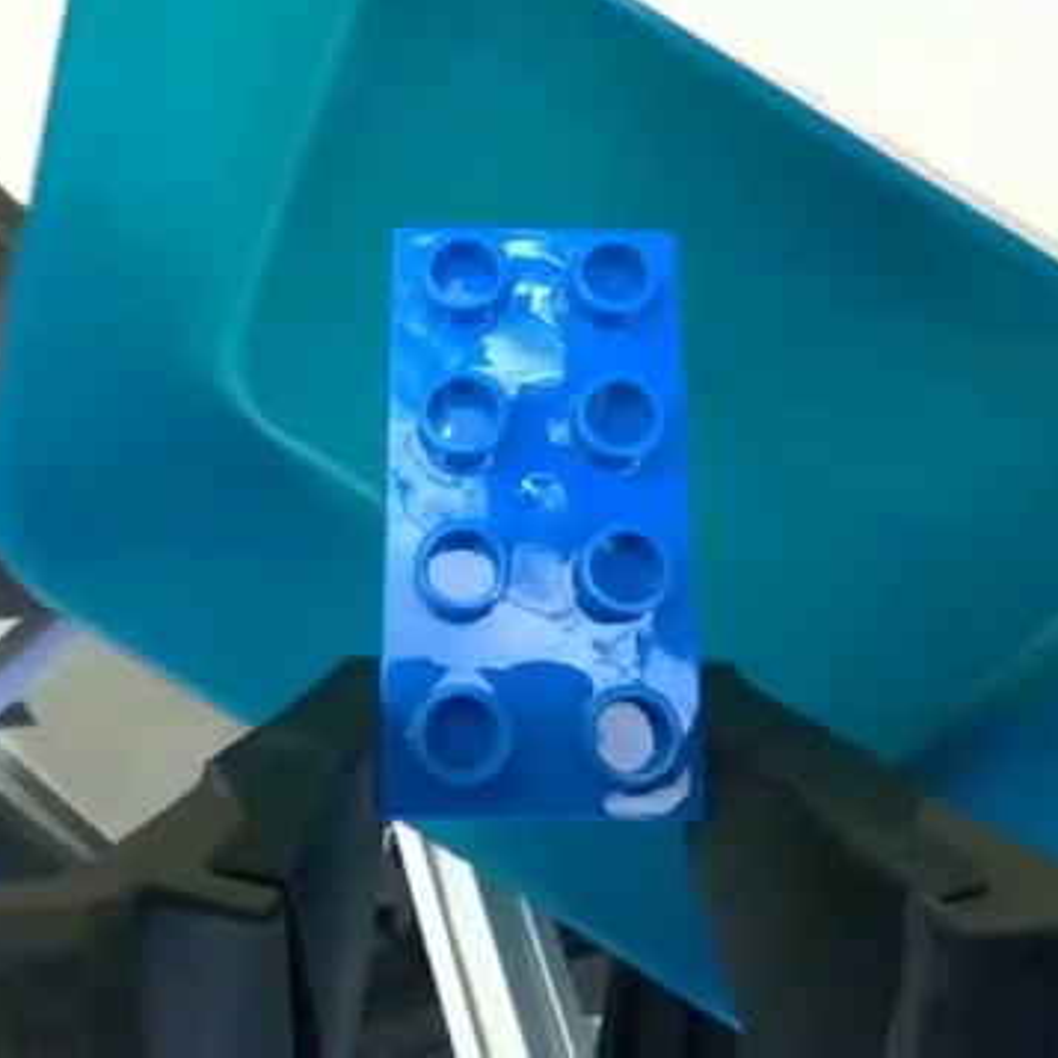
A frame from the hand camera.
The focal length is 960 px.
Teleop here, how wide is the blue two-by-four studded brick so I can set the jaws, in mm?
31 millimetres.
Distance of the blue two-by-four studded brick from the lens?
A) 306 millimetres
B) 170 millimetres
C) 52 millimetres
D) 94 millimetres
D) 94 millimetres
